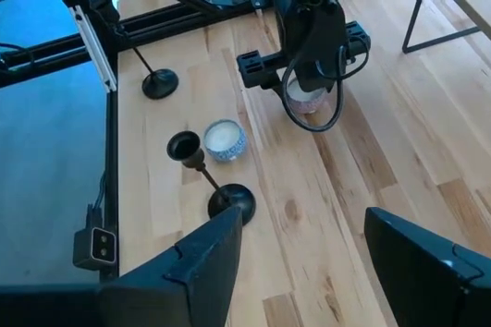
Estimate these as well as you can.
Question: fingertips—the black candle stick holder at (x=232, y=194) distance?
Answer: 32.5 centimeters

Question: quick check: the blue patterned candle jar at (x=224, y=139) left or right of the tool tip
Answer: left

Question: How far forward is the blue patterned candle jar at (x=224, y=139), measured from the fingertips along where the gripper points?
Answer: 35.0 centimeters

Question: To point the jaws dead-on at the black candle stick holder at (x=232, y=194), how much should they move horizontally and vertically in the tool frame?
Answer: 8.0 centimeters left, 12.8 centimeters down

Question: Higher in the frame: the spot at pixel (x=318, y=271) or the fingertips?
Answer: the fingertips

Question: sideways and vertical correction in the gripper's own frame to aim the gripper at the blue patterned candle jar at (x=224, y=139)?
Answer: 9.8 centimeters left, 6.6 centimeters down

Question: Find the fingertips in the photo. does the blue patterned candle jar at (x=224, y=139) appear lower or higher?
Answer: higher

